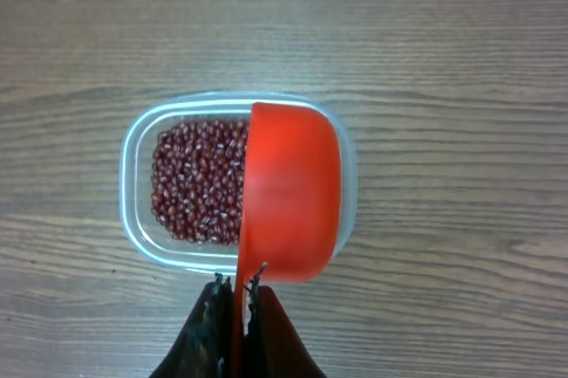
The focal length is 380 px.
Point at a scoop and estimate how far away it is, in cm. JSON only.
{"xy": [293, 162], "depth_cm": 10.2}
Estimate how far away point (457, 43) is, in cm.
30.9
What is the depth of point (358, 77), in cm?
31.6
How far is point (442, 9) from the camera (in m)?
0.310
